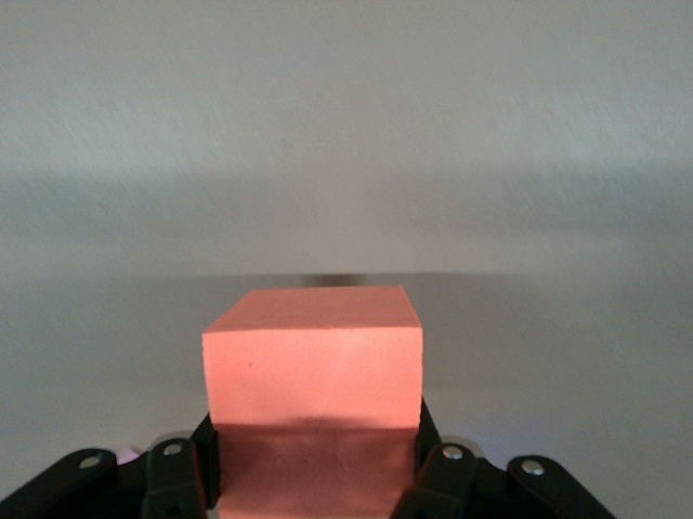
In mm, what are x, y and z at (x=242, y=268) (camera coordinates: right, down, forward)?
(-55, 2, 213)

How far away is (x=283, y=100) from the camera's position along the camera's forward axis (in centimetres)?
19.6

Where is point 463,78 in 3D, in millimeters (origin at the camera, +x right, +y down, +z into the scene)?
(52, -85, 191)

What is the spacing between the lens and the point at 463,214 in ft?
0.67

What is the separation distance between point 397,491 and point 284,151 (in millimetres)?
151

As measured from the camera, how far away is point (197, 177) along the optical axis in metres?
0.20

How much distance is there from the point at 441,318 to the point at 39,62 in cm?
22.9

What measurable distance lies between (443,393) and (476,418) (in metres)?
0.02

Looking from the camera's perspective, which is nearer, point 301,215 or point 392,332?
point 392,332

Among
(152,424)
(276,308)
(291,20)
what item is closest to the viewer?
(276,308)

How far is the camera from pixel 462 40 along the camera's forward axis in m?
0.19

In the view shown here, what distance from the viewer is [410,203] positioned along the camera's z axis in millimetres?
204

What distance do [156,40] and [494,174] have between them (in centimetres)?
17.0

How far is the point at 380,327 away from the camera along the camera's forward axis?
11.5cm

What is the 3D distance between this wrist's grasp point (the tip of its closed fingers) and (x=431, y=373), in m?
0.08

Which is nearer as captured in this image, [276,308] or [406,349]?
[406,349]

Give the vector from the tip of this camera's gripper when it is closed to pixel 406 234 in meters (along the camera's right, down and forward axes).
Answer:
(0.038, -0.077, 0.043)

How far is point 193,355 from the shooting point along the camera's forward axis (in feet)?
0.73

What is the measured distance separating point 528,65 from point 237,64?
13.4cm

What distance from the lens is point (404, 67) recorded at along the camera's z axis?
19.1 centimetres

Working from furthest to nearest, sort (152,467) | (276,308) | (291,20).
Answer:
(291,20), (276,308), (152,467)

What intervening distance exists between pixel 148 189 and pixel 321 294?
11.1 cm

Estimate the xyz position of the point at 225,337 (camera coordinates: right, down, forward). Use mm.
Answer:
(-34, 20, 115)

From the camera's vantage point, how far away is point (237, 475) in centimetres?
12.3

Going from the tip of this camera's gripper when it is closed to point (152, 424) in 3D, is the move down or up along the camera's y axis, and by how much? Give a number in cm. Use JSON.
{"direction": "down", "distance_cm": 2.8}

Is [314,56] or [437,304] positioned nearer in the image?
[314,56]

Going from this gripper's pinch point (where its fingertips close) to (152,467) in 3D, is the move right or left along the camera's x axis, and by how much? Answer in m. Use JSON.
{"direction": "left", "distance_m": 0.039}
